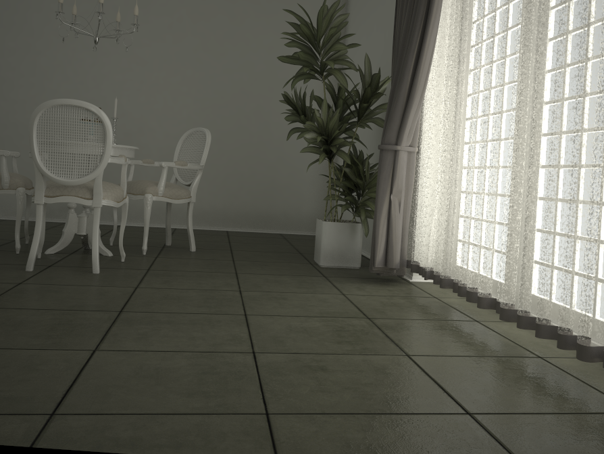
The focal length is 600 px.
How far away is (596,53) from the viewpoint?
219 centimetres

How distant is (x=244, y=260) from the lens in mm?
4745

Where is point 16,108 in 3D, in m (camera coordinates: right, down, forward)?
(-3.16, -1.31, 6.60)

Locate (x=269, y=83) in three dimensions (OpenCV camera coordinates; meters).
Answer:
(-0.39, -1.70, 6.97)

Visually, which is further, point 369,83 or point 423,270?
point 369,83

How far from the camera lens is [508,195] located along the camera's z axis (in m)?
2.82

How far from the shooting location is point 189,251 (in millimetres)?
5081

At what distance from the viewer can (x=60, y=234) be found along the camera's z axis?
5.67m

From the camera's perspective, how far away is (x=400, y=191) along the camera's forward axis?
4024mm

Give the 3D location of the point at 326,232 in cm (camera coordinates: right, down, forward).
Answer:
(19, 4, 465)

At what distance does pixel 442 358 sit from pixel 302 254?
2974 mm

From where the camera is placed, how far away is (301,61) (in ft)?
14.7

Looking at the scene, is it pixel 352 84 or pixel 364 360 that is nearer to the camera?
pixel 364 360

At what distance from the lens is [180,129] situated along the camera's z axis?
6.88 meters

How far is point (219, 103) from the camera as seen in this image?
691 cm

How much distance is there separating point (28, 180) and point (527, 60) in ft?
12.0

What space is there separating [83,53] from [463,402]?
6.09 m

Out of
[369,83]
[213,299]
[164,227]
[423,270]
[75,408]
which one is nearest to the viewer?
[75,408]

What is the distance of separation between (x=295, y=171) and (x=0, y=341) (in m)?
5.04

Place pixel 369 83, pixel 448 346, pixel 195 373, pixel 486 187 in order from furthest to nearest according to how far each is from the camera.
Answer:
1. pixel 369 83
2. pixel 486 187
3. pixel 448 346
4. pixel 195 373

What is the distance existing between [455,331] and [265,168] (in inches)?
177

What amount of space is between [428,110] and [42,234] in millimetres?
2775

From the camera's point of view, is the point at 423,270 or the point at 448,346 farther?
the point at 423,270
